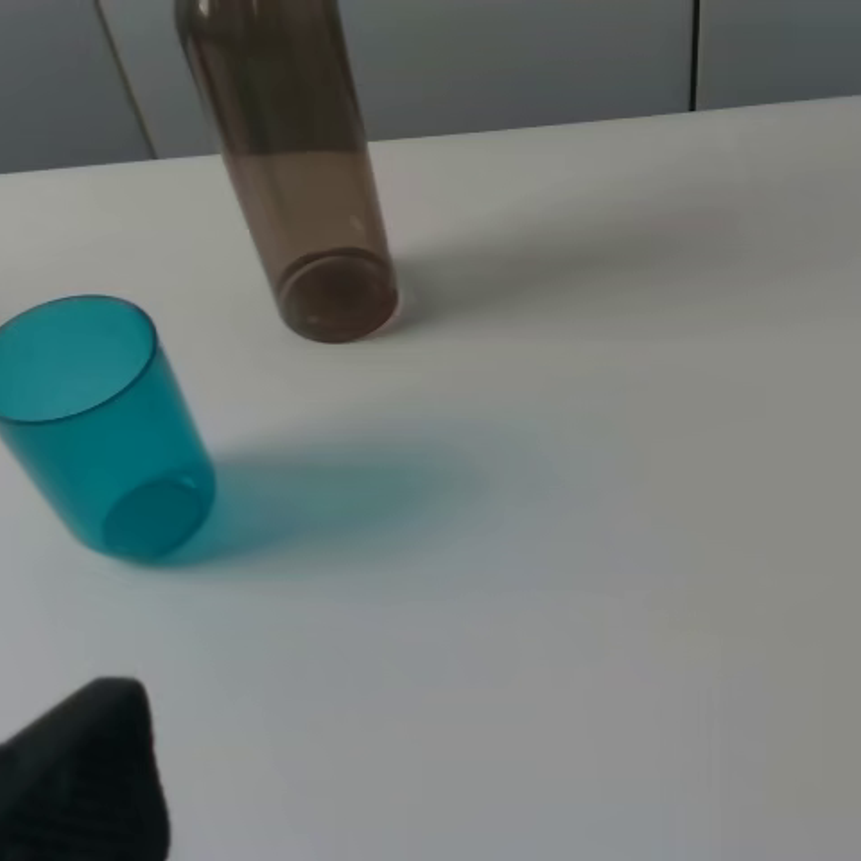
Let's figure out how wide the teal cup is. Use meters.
about 0.063 m
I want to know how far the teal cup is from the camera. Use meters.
about 0.395 m
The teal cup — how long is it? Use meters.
about 0.108 m
